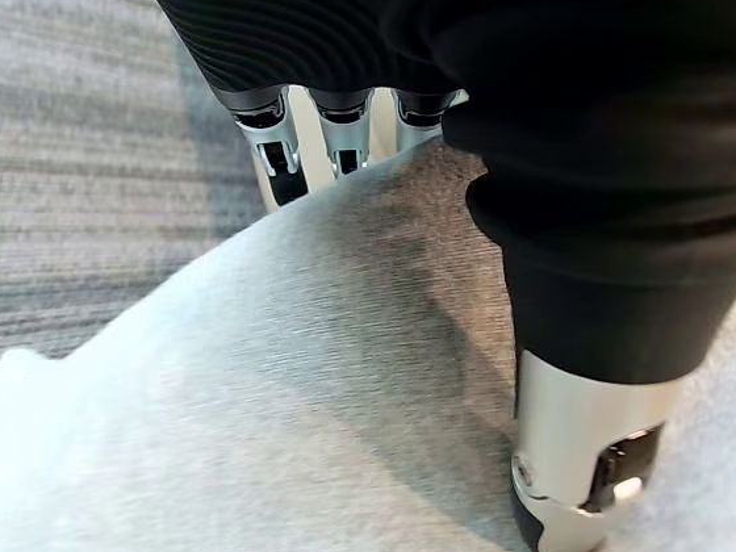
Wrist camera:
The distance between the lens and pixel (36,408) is 15 centimetres.
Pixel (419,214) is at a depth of 11 centimetres.
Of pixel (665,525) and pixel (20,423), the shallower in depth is pixel (665,525).
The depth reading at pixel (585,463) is 7 centimetres.
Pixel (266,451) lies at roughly 12 centimetres from the camera.
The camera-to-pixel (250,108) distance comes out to 13 centimetres.
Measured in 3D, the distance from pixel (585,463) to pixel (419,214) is 7 centimetres.
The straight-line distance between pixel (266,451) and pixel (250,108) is 10 centimetres.
